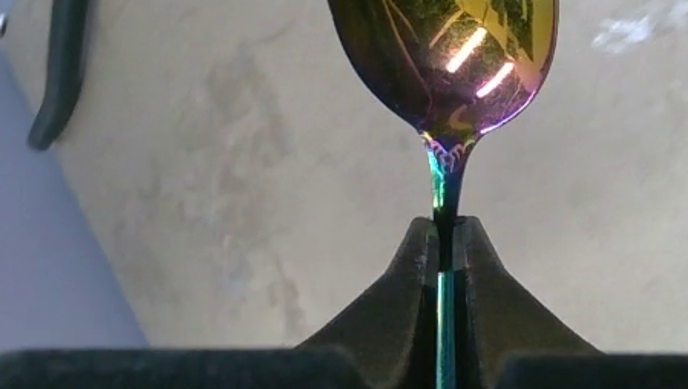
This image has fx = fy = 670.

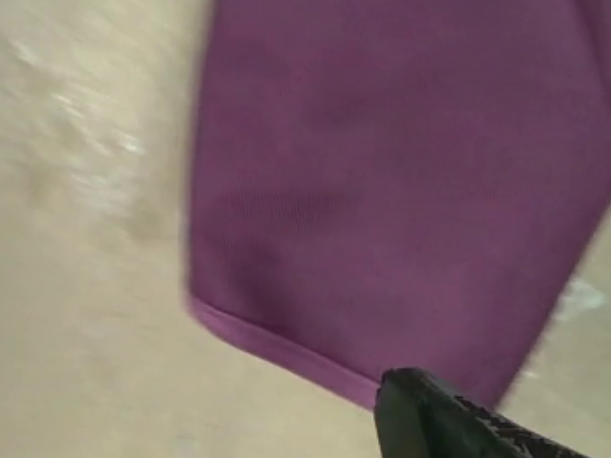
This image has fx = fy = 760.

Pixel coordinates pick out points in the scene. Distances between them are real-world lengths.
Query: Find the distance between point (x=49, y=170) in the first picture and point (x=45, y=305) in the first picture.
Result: approximately 0.150 m
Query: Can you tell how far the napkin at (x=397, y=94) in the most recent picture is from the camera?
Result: approximately 0.193 m
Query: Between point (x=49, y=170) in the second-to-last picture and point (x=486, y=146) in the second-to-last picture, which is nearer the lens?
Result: point (x=486, y=146) in the second-to-last picture
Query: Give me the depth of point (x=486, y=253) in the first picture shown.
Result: approximately 0.117 m
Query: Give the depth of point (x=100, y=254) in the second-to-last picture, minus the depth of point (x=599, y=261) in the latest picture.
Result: 0.568 m
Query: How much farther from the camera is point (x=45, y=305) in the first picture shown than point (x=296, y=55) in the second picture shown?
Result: 0.550 m
